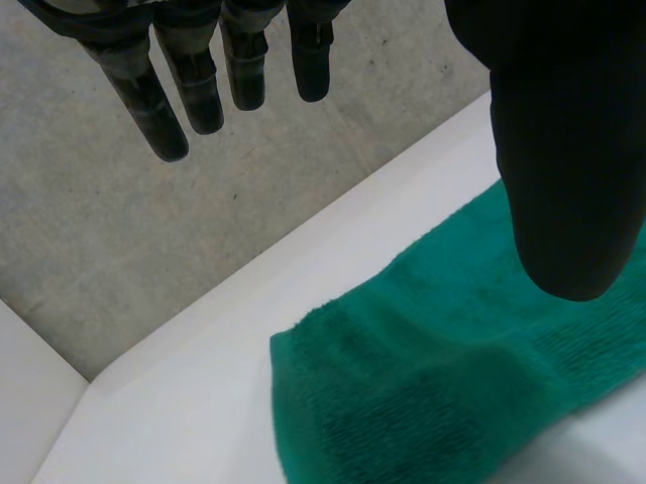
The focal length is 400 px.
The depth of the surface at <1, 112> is 0.531 m.
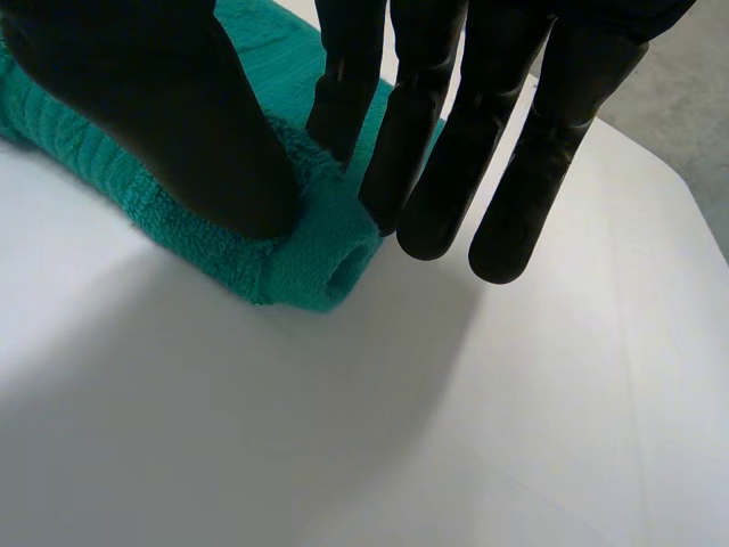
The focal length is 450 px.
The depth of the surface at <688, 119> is 0.517 m.
